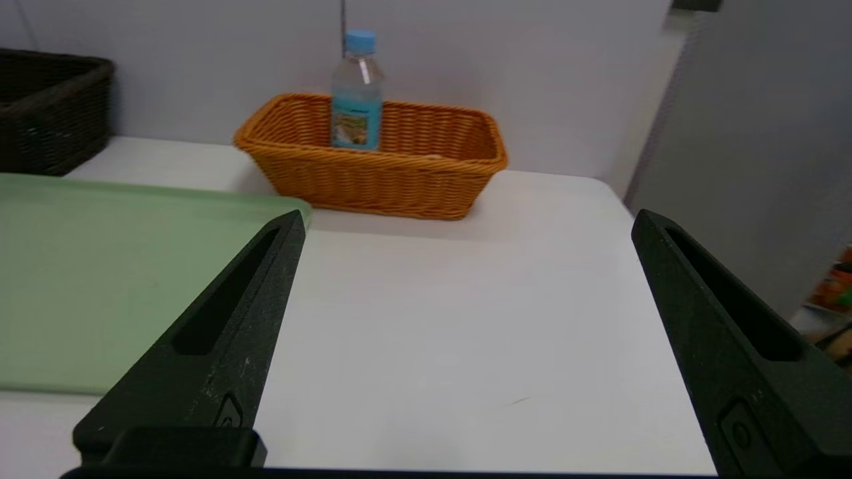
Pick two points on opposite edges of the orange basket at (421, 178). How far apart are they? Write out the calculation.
Physical size ≈ 27.3 cm
Opposite edges: (234, 143), (504, 168)
Size in the image = √((504 - 234)² + (168 - 143)²) = 271 px
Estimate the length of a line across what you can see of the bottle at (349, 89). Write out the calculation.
Physical size ≈ 5.5 cm
Opposite edges: (332, 88), (381, 91)
Size in the image = √((381 - 332)² + (91 - 88)²) = 49 px
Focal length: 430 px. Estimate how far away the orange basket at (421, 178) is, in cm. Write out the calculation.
Depth = focal length · physical size / size in the image = 430 · 27.3 / 271 = 43.3 cm
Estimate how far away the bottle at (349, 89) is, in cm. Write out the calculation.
Depth = focal length · physical size / size in the image = 430 · 5.5 / 49 = 48.3 cm
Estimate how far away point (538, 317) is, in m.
0.39
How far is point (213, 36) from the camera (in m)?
0.56
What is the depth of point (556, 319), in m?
0.39
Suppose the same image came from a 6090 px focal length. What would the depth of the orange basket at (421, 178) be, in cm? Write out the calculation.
Depth = focal length · physical size / size in the image = 6090 · 27.3 / 271 = 613.5 cm
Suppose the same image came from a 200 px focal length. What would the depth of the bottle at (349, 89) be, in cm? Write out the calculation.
Depth = focal length · physical size / size in the image = 200 · 5.5 / 49 = 22.4 cm
